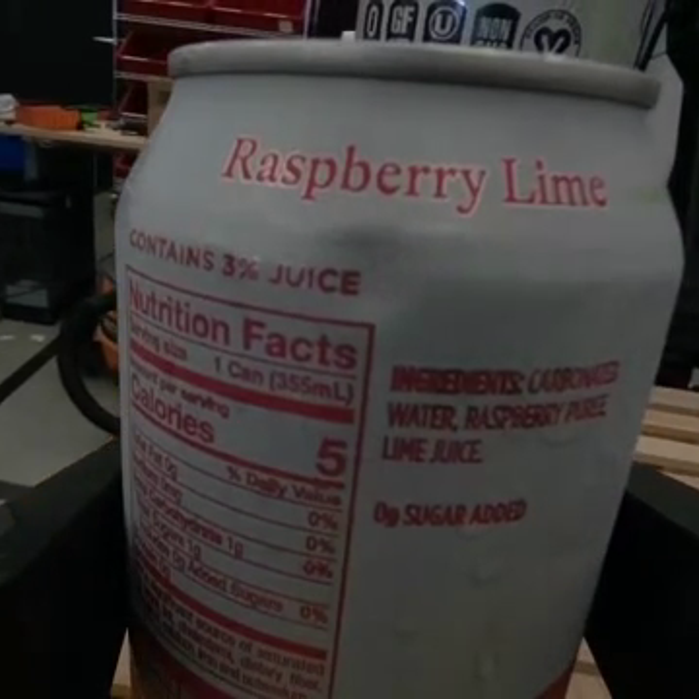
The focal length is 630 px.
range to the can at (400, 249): 55 millimetres
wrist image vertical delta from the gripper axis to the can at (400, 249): up: 45 millimetres
